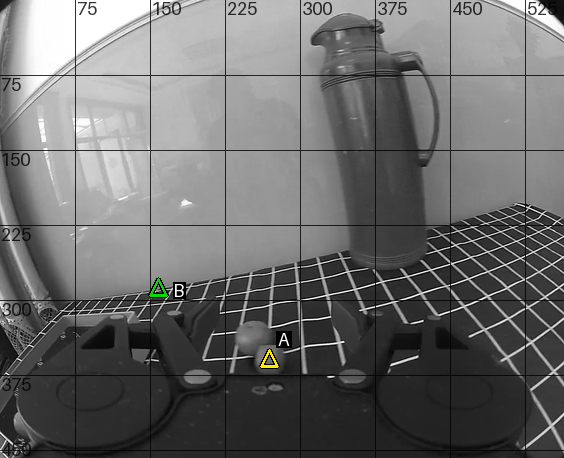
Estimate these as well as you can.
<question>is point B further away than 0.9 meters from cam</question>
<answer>No</answer>
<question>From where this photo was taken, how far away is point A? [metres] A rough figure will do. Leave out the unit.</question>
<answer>0.22</answer>
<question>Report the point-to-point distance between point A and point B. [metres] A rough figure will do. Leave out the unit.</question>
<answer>0.39</answer>
